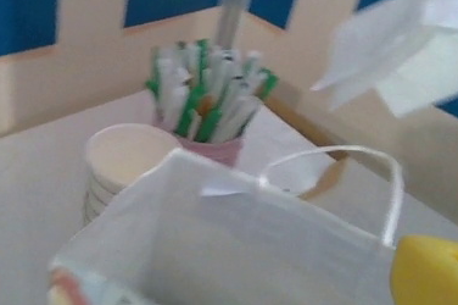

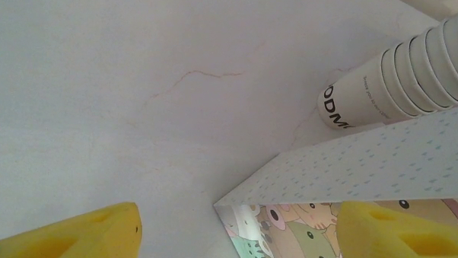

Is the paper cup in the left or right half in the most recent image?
right

